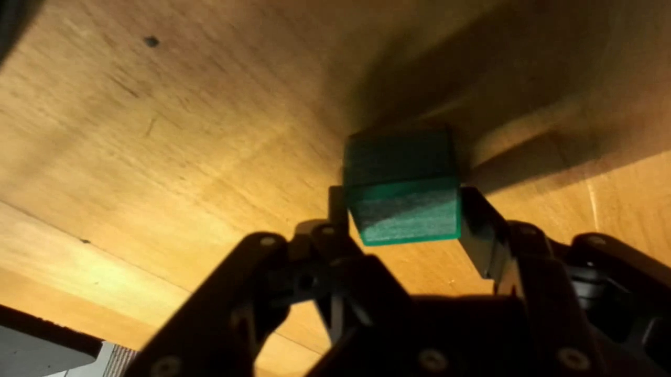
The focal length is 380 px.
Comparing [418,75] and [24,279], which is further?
[24,279]

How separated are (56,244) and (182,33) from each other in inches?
7.07

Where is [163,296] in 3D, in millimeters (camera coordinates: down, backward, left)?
(78, -280, 127)

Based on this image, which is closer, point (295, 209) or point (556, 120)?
point (556, 120)

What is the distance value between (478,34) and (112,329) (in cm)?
35.9

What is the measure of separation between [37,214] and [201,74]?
145 mm

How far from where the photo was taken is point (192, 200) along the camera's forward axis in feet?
0.643

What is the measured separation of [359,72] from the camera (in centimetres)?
13.9

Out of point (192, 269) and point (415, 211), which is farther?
point (192, 269)

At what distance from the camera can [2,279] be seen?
0.270 metres

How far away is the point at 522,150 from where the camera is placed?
16.3 cm

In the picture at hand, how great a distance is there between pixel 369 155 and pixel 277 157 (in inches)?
1.72

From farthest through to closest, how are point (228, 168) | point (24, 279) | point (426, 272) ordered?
1. point (24, 279)
2. point (426, 272)
3. point (228, 168)

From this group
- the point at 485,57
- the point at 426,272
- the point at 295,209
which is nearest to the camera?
the point at 485,57

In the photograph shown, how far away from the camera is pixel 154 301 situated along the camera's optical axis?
286 millimetres

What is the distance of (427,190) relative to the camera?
14.0 cm

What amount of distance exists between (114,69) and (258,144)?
59 mm

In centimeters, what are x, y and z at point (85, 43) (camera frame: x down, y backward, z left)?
(-5.1, -13.4, 8.8)

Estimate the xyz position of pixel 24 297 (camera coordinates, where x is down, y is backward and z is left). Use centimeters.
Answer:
(8.1, -29.1, 23.6)

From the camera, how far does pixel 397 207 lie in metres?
0.147

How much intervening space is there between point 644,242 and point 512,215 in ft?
0.265

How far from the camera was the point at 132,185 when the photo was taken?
0.190 metres

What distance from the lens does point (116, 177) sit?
186 mm
